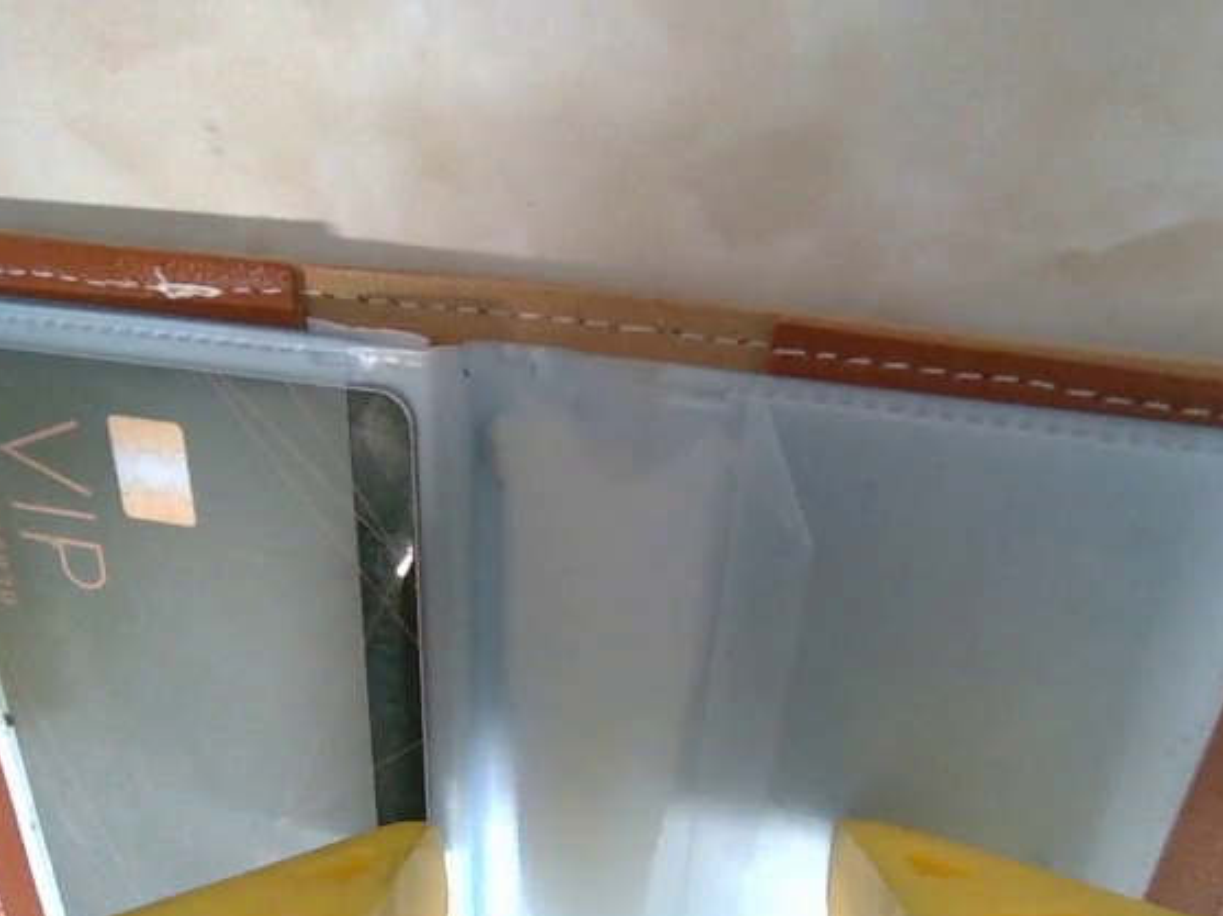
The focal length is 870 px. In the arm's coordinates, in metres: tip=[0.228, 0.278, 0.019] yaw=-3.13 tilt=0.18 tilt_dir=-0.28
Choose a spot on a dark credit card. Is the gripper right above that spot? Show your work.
Dark credit card: pixel (172, 638)
Where the gripper would land: (647, 824)
Gap right in the picture ~ -0.055 m
Gap up in the picture ~ 0.021 m
Picture right, in the arm's axes = (cos(yaw), sin(yaw)) = (cos(-3.13), sin(-3.13)) = (-1.000, -0.012)
Picture up, in the arm's axes = (-sin(yaw), cos(yaw)) = (0.012, -1.000)
Move = gap right * picture right + gap up * picture up = -0.055 * (-1.000, -0.012) + 0.021 * (0.012, -1.000) = (0.055, -0.020) m
Goal = tip + move = (0.228, 0.278) + (0.055, -0.020) = (0.283, 0.258) m
Distance to move = sqrt(0.055**2 + (-0.020)**2) = 0.059 m
Lined up (within 0.02 m)? 0.059 >= 0.02, so no
